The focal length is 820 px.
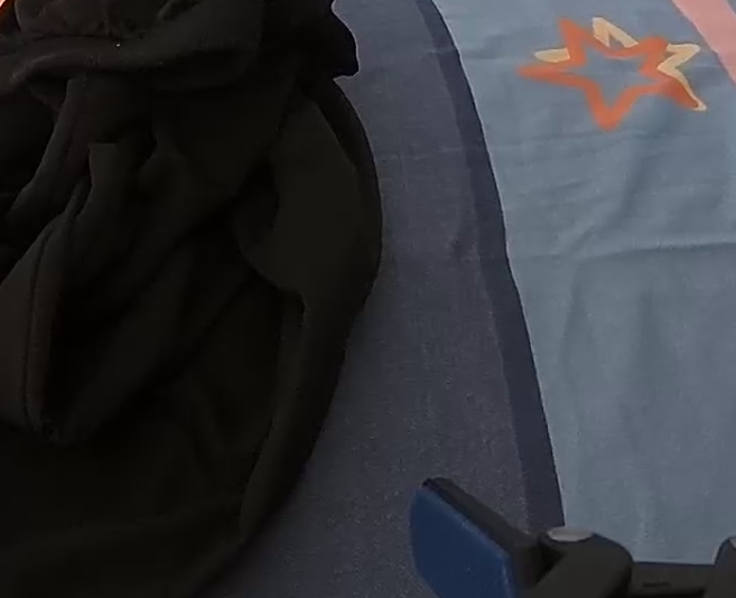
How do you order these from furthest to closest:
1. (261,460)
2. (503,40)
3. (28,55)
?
1. (503,40)
2. (28,55)
3. (261,460)

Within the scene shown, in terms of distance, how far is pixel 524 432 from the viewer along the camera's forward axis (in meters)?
0.30

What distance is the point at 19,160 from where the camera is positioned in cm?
31.6

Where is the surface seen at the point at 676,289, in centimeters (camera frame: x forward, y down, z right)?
(34.3, -0.4, 13.4)

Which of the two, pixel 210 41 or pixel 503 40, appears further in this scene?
pixel 503 40

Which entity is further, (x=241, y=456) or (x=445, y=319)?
(x=445, y=319)

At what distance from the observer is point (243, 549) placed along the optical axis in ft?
0.83

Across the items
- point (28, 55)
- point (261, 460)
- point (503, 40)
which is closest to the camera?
point (261, 460)

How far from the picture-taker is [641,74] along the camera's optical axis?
0.45 m

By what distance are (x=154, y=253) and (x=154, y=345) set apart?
3.4 cm

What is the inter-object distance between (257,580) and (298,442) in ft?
0.15

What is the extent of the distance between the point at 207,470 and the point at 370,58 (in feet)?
0.88

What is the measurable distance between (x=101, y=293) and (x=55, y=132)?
7.0 centimetres

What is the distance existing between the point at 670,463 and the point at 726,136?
0.20 m

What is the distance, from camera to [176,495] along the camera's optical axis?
0.26 m

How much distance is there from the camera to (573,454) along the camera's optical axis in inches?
11.48

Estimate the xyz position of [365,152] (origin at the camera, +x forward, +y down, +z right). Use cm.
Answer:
(34.3, -6.0, 0.0)

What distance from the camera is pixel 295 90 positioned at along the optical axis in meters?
0.33

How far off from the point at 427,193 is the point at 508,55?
12.8 centimetres

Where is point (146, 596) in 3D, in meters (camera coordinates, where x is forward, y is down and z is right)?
(0.243, 0.094, -0.066)

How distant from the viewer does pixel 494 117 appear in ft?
1.36

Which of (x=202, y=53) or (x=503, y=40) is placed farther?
(x=503, y=40)

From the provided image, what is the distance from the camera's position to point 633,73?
447mm
